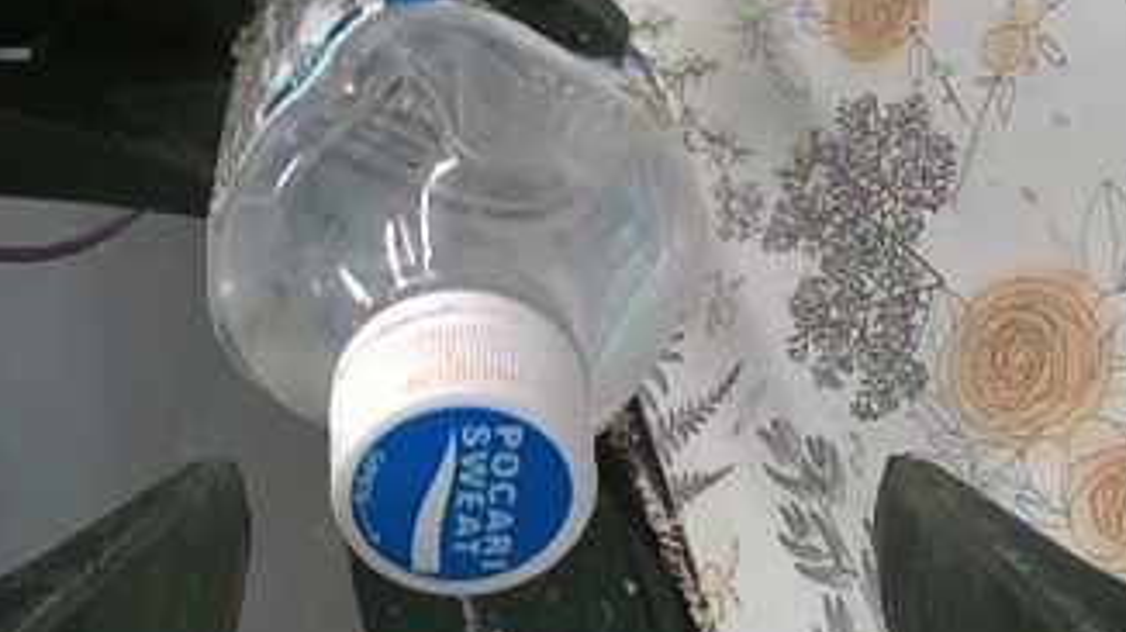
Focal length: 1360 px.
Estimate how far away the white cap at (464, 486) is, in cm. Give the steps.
Real span ≈ 3.4 cm
Opposite edges: (455, 290), (469, 594)
Span in the image = √((469 - 455)² + (594 - 290)²) = 304 px
Depth = focal length × real span / span in the image = 1360 × 3.4 / 304 = 15.2 cm
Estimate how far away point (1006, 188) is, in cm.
32.3
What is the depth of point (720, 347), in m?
0.377
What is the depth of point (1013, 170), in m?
0.322
